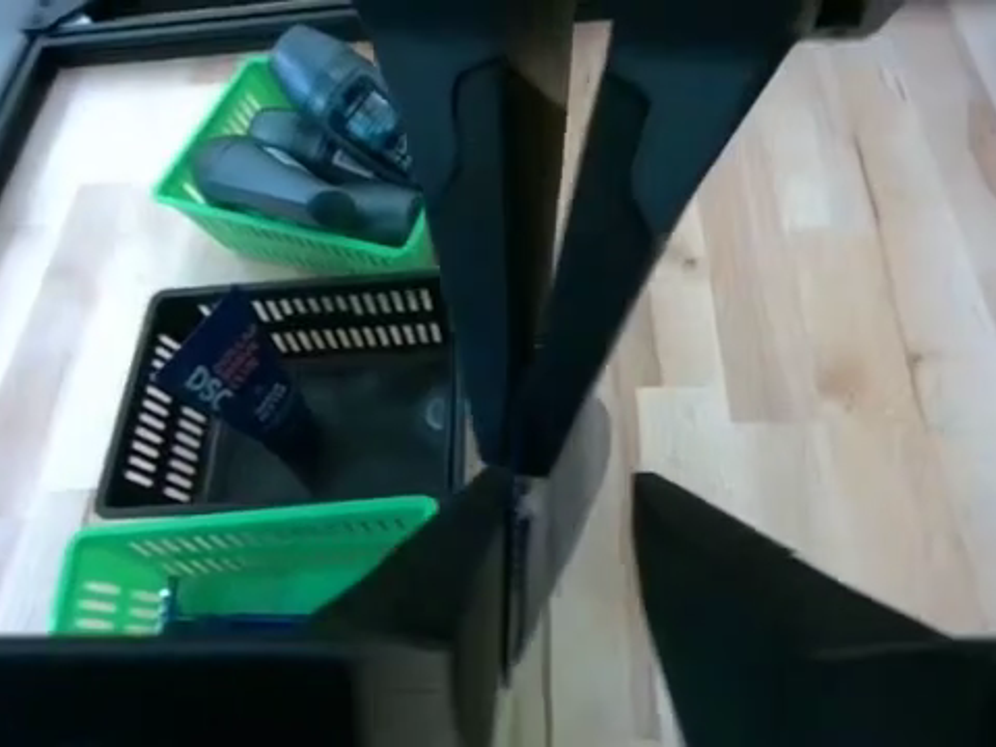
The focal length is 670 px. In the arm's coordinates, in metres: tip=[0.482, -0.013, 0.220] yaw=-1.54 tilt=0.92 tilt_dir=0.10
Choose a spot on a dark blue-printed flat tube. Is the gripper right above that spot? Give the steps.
Dark blue-printed flat tube: pixel (237, 384)
Spot straight below the gripper: (574, 495)
Gap right in the picture: about -0.135 m
Gap up in the picture: about 0.104 m
Picture right, in the arm's axes = (cos(yaw), sin(yaw)) = (cos(-1.54), sin(-1.54)) = (0.031, -1.000)
Picture up, in the arm's axes = (-sin(yaw), cos(yaw)) = (1.000, 0.031)
Move = gap right * picture right + gap up * picture up = -0.135 * (0.031, -1.000) + 0.104 * (1.000, 0.031) = (0.100, 0.138) m
New position = tip + move = (0.482, -0.013) + (0.100, 0.138) = (0.582, 0.125) m
Length of the move = sqrt(0.100^2 + 0.138^2) = 0.170 m
Lined up (within 0.02 m)? 0.170 >= 0.02, so no
